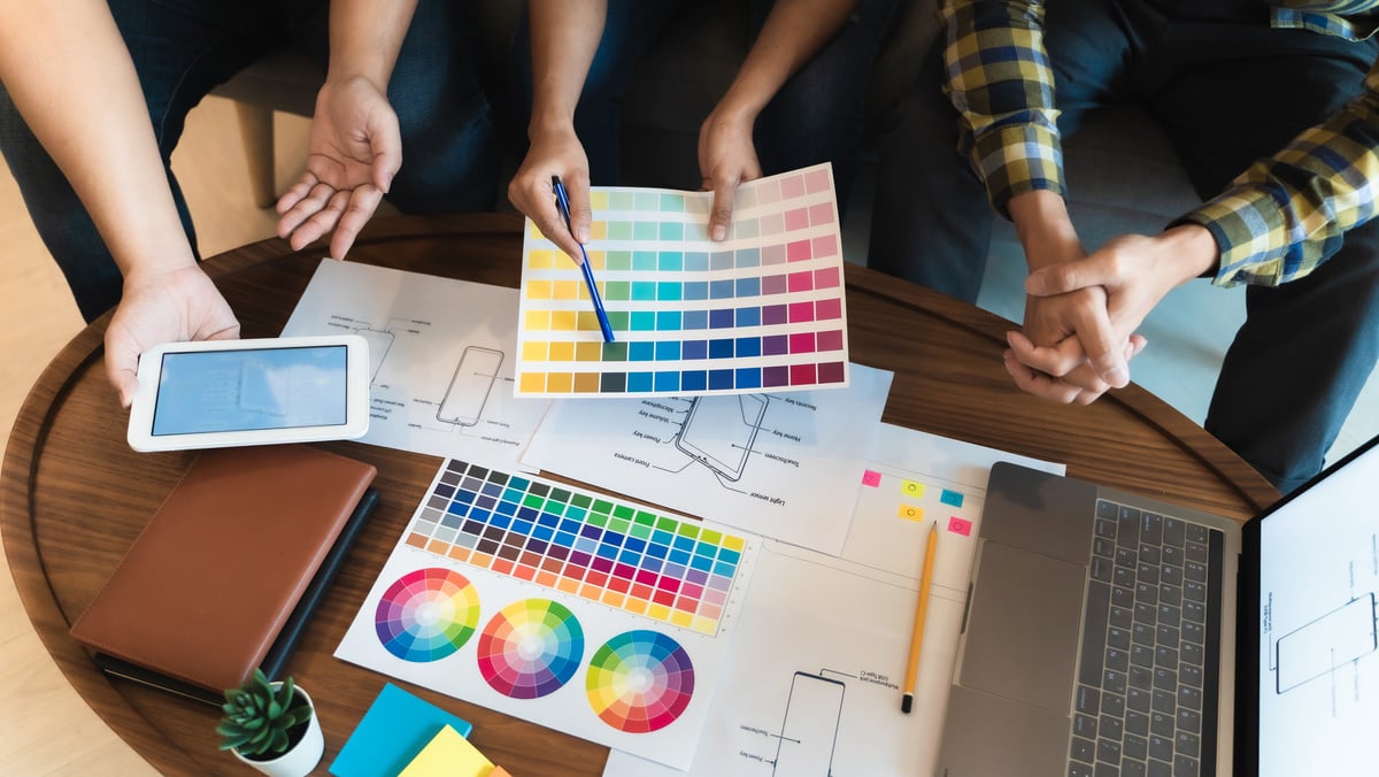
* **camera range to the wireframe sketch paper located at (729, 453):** 96.0 centimeters
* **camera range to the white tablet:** 93.1 centimeters
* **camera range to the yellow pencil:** 85.8 centimeters
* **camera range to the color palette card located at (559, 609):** 86.3 centimeters
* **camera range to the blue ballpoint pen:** 98.7 centimeters
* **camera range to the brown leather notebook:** 85.2 centimeters
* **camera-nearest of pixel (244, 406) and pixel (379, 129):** pixel (244, 406)
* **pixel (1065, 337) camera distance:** 95.3 centimeters
